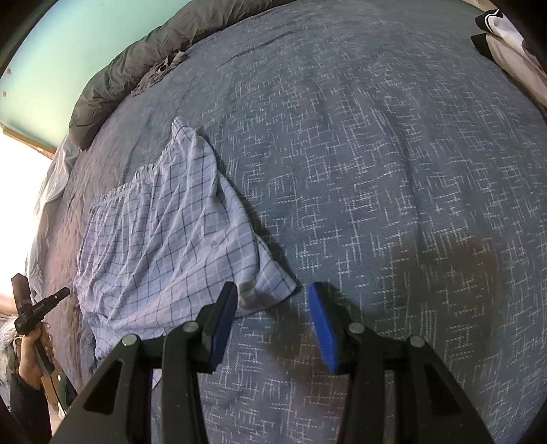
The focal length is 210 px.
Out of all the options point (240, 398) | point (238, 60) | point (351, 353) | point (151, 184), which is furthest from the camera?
point (238, 60)

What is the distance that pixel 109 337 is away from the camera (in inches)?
7.92

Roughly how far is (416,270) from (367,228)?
0.134 feet

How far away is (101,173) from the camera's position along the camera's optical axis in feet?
1.264

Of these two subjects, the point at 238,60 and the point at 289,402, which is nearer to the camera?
the point at 289,402

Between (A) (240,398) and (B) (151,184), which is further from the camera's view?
(B) (151,184)

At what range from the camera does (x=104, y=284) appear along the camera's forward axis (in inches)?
9.21

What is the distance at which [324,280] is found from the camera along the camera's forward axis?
0.127 m

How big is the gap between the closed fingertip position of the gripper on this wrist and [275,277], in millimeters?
12

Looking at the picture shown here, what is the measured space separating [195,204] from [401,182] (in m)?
0.173

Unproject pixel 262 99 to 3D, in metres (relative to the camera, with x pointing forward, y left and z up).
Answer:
(0.201, 0.013, 0.151)

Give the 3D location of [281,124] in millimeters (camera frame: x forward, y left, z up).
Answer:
(177, -7, 102)

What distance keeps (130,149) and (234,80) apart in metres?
0.247

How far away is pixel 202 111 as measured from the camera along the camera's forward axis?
244 mm

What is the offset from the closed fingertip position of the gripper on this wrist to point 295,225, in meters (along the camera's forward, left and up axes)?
(0.016, -0.014, 0.043)

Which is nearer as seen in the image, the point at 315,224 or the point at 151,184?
the point at 315,224

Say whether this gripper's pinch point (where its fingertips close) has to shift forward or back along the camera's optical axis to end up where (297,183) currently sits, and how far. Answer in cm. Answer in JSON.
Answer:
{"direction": "forward", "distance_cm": 2.4}

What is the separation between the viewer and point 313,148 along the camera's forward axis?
0.156 metres

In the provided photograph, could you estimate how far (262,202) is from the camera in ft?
0.531

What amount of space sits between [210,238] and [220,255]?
0.070 feet

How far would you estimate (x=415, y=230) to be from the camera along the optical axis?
109mm

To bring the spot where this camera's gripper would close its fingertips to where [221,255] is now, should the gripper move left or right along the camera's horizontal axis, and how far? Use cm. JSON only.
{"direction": "left", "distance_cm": 4.0}

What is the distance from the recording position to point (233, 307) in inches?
4.27

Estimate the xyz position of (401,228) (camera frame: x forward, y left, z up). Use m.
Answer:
(0.113, -0.078, 0.004)

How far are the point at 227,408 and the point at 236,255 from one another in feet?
0.409

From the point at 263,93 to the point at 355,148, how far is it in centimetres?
13.9

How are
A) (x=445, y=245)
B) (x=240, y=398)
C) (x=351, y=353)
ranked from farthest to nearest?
(x=240, y=398) → (x=445, y=245) → (x=351, y=353)
